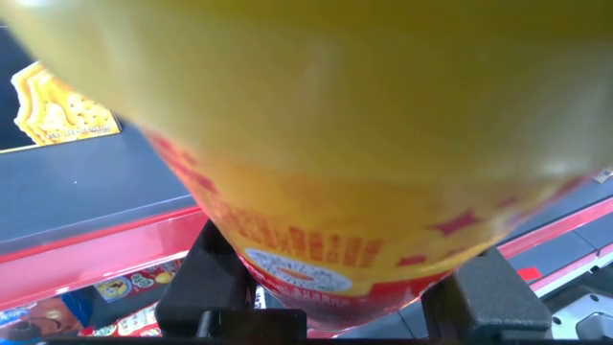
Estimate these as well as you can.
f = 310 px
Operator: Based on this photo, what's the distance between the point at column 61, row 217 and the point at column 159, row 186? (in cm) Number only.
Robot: 7
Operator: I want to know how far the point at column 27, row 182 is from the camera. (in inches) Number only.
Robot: 10
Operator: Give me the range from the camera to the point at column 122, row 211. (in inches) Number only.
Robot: 9
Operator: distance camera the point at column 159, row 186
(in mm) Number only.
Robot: 260
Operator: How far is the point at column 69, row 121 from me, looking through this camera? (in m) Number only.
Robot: 0.28
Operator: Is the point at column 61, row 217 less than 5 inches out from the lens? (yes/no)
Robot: No
